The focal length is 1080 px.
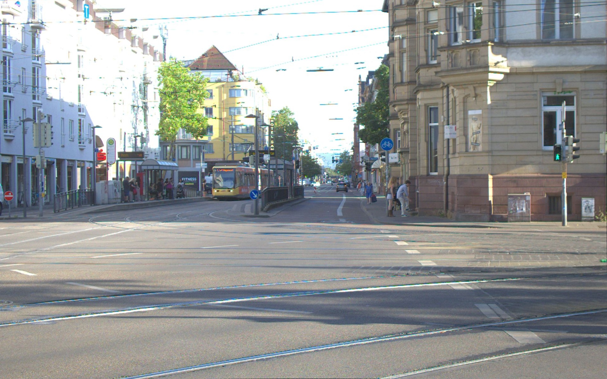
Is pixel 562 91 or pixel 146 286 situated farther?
pixel 562 91

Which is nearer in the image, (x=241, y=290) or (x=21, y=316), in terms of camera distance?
(x=21, y=316)

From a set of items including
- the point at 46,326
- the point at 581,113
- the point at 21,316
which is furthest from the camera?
the point at 581,113

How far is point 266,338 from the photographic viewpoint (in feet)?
33.7

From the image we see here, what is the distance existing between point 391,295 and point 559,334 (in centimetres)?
364

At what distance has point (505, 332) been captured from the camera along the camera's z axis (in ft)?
35.0

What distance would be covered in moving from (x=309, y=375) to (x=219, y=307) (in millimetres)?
4510

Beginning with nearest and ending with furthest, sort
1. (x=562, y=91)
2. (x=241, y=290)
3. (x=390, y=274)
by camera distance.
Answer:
(x=241, y=290)
(x=390, y=274)
(x=562, y=91)

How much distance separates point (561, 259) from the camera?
20.0 meters

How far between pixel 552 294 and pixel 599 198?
25.6m

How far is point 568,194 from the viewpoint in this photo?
38665 mm

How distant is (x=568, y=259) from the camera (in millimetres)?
19903

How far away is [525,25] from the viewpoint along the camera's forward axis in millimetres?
38765

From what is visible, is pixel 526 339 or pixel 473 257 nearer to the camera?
pixel 526 339

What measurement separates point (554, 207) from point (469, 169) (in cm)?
342

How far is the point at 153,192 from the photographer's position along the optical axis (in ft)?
246

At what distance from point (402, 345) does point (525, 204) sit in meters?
29.3

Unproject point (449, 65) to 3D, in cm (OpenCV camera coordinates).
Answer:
(622, -500, 4546)

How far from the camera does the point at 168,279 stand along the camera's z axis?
52.9 feet

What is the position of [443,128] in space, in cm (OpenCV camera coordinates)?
(638, -256, 4860)

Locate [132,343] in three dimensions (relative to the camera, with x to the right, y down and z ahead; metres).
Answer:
(-1.55, 1.44, 9.93)

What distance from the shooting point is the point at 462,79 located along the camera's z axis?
39602 mm

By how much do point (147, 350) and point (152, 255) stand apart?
1239 cm
